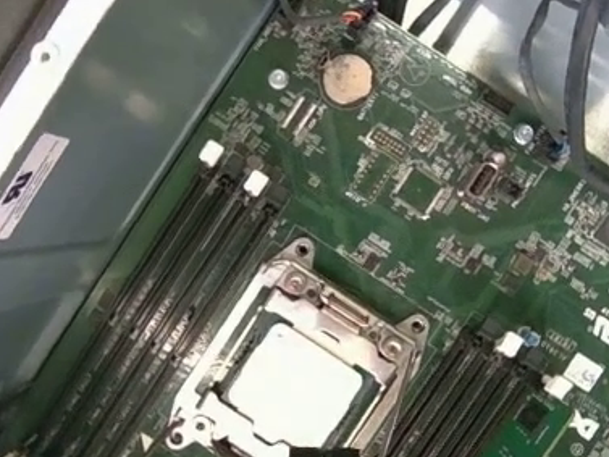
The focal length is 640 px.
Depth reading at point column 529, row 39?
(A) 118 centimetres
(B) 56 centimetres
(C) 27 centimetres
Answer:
C
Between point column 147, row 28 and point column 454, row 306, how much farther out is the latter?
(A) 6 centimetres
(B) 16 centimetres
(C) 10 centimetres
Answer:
C
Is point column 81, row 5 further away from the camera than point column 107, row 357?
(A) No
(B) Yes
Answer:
A
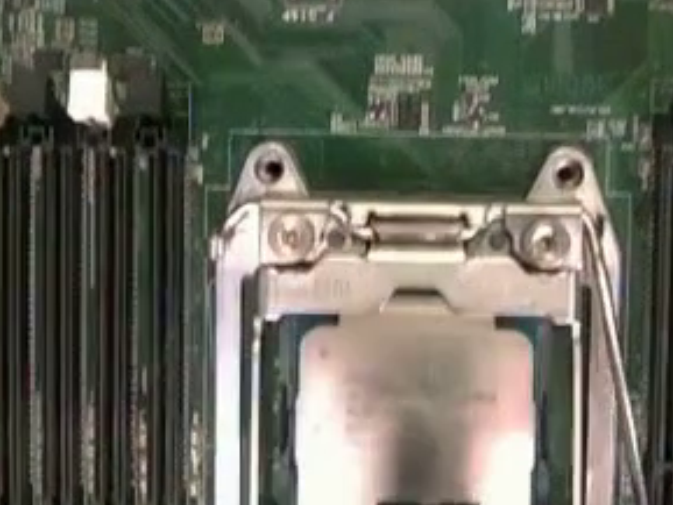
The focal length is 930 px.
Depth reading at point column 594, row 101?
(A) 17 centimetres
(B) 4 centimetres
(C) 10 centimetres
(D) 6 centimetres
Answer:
A
